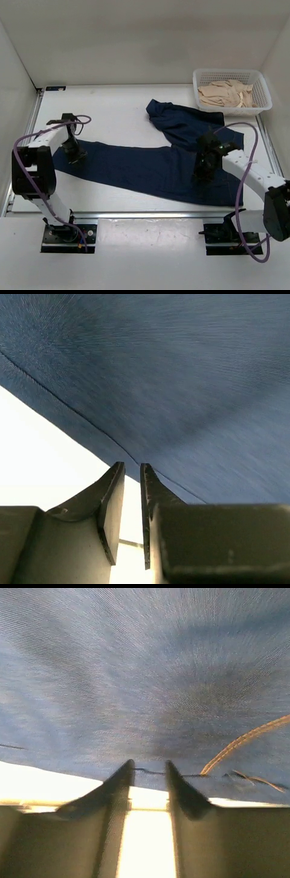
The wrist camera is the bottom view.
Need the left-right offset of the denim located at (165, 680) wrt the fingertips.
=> right by 1.0 centimeters
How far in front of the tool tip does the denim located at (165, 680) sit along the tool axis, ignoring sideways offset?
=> 5.0 centimeters
